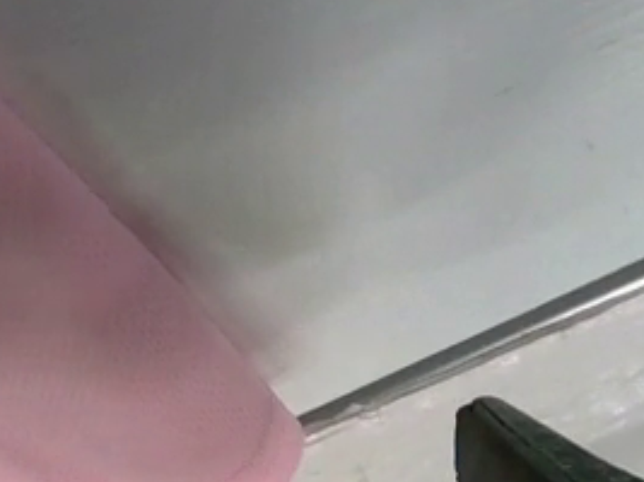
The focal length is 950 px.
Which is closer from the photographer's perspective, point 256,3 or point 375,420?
point 256,3

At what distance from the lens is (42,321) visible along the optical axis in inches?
5.69

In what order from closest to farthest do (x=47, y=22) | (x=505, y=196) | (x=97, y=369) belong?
(x=47, y=22) → (x=97, y=369) → (x=505, y=196)

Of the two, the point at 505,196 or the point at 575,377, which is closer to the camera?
the point at 505,196

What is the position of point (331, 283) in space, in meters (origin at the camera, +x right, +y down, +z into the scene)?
(0.001, 0.008, 0.175)

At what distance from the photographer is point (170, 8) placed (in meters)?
0.115

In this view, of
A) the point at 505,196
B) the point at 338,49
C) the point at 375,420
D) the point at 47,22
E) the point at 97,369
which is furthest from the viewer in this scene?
the point at 375,420

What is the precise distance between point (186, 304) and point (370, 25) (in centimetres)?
5.4

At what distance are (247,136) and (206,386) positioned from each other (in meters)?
0.048

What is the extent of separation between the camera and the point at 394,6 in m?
0.129

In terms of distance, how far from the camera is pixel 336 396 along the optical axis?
0.212 metres

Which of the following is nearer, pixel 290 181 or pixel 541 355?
pixel 290 181

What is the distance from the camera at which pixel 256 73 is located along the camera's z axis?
12.9 centimetres

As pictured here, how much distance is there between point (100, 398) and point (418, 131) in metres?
0.068

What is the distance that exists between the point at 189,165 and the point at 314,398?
0.087 m

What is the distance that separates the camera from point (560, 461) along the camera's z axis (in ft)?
0.367

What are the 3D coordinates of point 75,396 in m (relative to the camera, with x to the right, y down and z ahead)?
(-0.042, 0.026, 0.155)

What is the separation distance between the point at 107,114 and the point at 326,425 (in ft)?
0.378

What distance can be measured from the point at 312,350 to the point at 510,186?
0.051 meters

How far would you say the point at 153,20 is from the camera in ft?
0.381

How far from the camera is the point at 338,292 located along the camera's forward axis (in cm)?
17.9

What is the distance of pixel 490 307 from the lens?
20.5cm

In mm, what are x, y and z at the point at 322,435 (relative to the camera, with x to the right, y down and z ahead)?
(0, 45, 219)
